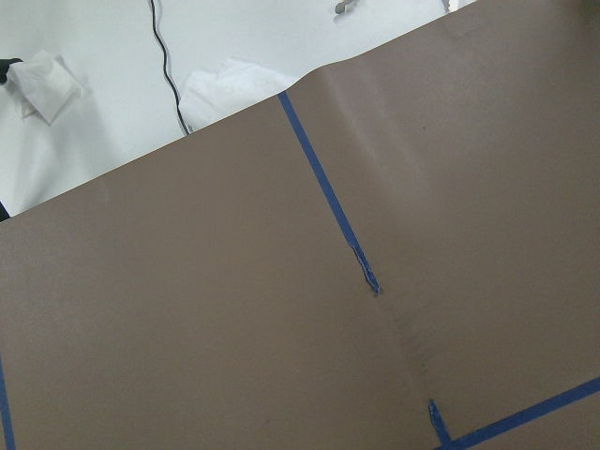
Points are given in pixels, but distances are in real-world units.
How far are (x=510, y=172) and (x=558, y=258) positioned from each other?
95 mm

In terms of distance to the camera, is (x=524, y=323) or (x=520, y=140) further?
(x=520, y=140)

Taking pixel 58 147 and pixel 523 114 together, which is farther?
pixel 58 147

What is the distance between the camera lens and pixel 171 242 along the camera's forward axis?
0.480m

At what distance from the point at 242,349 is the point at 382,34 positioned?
1.548 ft

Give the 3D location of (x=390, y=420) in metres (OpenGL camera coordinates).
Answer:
(0.081, -0.174, -0.394)

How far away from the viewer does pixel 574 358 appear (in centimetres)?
38.2

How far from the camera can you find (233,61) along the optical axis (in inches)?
25.68

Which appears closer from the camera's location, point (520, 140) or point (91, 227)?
point (520, 140)

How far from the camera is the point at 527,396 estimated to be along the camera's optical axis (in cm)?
38.0

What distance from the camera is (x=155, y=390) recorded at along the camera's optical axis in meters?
0.438

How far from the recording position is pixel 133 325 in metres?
0.461

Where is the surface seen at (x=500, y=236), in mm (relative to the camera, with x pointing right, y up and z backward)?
(193, -9, -421)

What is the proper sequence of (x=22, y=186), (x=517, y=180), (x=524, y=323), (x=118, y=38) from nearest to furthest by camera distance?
(x=524, y=323) < (x=517, y=180) < (x=22, y=186) < (x=118, y=38)

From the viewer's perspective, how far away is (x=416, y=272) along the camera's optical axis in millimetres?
425

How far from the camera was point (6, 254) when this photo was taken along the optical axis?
511mm

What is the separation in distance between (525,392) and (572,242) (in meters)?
0.146

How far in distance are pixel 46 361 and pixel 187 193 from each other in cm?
23.4

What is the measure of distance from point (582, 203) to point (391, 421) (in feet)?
0.899

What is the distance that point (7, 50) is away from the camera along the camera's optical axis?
2.438 ft

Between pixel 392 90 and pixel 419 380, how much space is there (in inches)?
11.97

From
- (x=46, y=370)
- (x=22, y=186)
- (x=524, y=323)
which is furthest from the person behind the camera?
(x=22, y=186)

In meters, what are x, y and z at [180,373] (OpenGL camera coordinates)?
(-0.121, -0.147, -0.439)
